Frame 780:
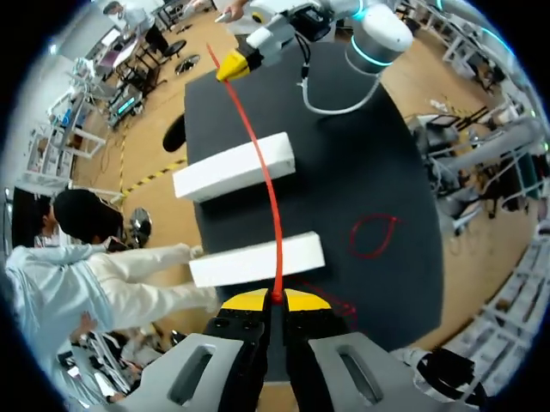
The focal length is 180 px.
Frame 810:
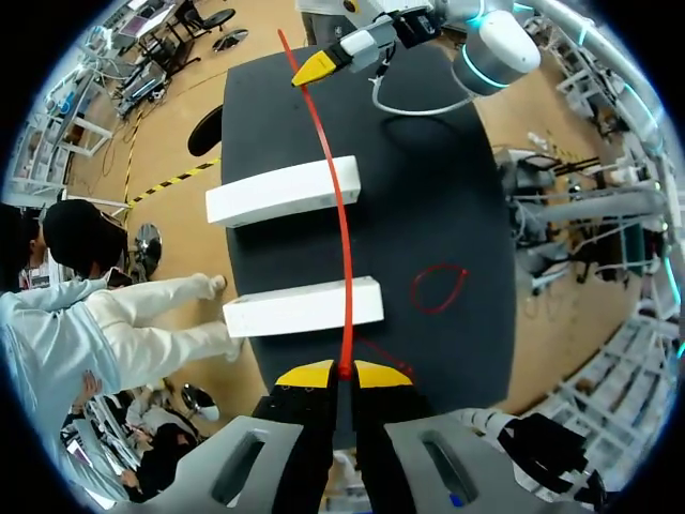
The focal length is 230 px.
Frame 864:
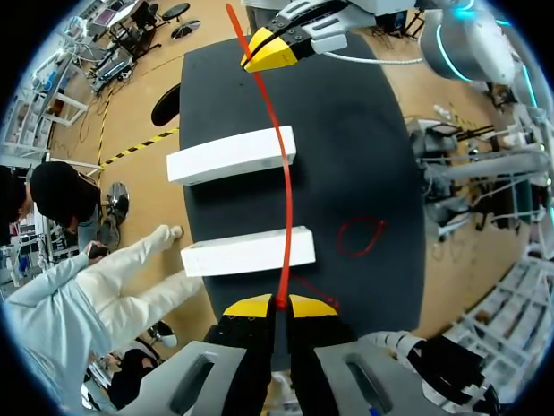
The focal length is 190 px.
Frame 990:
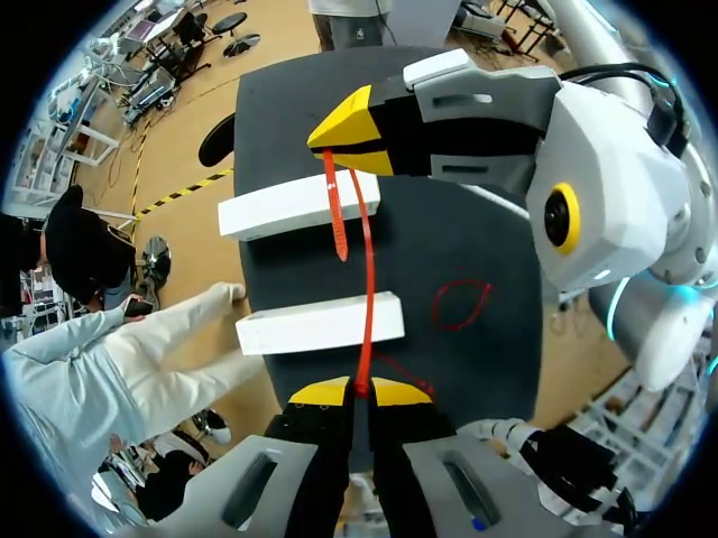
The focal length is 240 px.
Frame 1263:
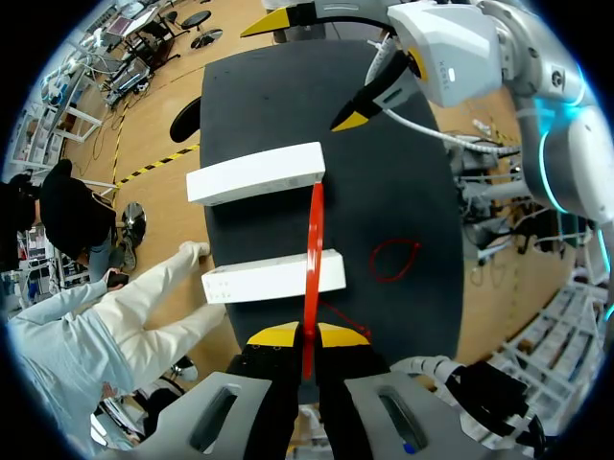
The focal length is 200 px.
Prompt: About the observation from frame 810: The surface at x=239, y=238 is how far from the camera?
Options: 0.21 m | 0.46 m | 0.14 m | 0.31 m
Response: 0.46 m

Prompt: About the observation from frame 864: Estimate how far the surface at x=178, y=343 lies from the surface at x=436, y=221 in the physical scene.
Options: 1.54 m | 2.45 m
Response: 2.45 m

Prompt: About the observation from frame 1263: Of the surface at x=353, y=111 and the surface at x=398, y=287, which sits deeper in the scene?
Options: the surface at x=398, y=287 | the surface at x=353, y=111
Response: the surface at x=398, y=287

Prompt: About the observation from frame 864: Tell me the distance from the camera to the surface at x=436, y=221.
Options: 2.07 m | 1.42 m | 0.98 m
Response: 0.98 m

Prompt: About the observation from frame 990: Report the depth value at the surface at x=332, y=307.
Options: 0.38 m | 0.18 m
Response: 0.38 m

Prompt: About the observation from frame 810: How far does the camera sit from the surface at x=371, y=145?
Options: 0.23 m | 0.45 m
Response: 0.45 m

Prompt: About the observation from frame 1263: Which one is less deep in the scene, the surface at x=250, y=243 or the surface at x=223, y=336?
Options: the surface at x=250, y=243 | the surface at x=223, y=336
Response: the surface at x=250, y=243

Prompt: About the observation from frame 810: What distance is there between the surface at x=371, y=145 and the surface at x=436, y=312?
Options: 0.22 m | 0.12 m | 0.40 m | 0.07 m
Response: 0.40 m

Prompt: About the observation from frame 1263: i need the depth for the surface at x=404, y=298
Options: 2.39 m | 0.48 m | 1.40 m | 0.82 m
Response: 0.48 m

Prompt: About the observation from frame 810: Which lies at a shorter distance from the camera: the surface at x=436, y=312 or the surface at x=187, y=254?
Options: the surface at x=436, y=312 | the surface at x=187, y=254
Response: the surface at x=436, y=312

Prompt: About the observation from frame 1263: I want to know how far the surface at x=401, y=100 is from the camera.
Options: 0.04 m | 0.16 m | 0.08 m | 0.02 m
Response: 0.16 m

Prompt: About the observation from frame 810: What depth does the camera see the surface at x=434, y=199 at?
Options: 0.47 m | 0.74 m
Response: 0.47 m

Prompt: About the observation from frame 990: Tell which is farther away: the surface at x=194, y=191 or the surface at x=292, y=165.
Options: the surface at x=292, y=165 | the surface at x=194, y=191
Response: the surface at x=194, y=191

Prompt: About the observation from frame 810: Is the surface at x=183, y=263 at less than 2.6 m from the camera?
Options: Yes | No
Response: Yes

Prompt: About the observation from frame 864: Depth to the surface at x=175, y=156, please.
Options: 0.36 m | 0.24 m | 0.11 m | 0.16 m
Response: 0.36 m

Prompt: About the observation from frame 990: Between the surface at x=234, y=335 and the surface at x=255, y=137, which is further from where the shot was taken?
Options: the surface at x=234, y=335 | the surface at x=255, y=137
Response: the surface at x=234, y=335

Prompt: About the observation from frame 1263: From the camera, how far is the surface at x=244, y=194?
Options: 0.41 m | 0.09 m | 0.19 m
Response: 0.41 m

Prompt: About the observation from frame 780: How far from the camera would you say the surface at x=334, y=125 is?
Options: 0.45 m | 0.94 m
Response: 0.45 m

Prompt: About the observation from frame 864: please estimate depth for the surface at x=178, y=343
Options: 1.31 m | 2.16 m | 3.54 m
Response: 1.31 m

